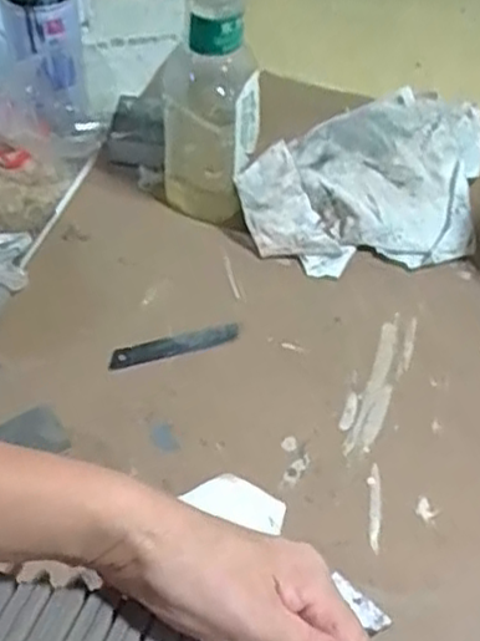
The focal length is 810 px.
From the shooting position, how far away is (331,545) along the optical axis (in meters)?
0.49

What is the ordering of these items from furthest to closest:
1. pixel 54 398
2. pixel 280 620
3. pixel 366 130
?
pixel 366 130
pixel 54 398
pixel 280 620

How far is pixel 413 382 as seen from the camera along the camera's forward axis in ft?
1.90

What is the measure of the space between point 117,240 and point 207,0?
19.1cm

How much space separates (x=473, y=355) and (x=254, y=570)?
0.33m

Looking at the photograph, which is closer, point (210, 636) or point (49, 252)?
point (210, 636)

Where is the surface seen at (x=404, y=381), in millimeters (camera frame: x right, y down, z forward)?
(118, 44, 581)

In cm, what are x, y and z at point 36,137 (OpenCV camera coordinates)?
(-17.6, -15.7, 71.1)

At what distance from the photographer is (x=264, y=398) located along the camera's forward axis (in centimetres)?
55.7

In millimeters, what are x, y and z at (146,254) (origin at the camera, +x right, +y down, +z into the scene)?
(-73, -51, 634)

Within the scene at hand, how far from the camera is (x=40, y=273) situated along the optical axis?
616mm

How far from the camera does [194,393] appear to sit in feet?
1.83

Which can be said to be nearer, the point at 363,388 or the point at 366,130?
the point at 363,388

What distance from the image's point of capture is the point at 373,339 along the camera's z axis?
60.2 cm

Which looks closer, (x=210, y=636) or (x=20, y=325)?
(x=210, y=636)

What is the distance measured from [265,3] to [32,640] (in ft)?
2.59

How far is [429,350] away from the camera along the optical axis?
59.8 centimetres

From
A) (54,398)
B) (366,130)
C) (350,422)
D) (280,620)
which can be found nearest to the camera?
(280,620)

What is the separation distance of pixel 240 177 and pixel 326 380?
16.9 centimetres

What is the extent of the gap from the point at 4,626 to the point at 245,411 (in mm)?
247

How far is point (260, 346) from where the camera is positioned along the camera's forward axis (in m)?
0.59

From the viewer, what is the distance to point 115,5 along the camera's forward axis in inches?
35.10

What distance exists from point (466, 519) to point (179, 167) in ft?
1.15
